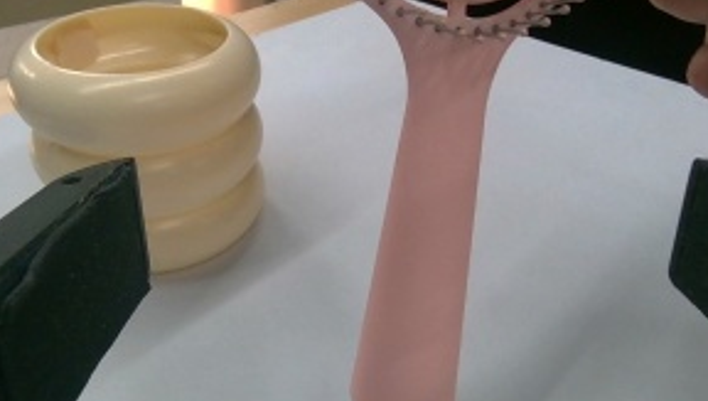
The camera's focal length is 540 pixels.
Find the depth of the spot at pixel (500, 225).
It's about 11.7 in away.
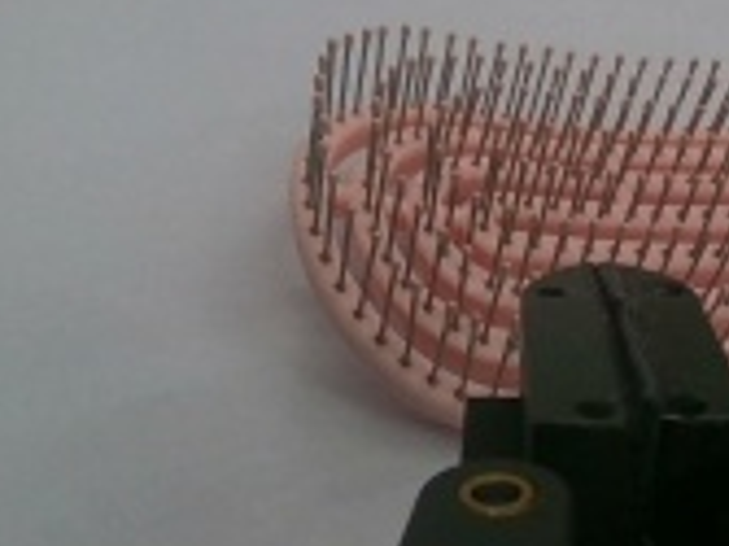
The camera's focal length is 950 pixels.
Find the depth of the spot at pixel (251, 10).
It's about 8.7 in away.
